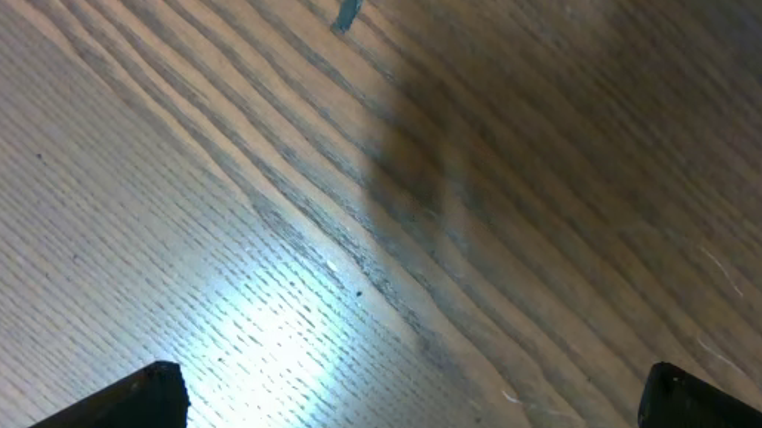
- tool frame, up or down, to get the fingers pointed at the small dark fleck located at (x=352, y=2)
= up
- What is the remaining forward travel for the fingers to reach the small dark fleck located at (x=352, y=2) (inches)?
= 4.3
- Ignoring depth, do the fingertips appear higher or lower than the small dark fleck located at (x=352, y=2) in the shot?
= lower
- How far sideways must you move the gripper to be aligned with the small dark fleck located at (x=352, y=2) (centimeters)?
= left: 1.7
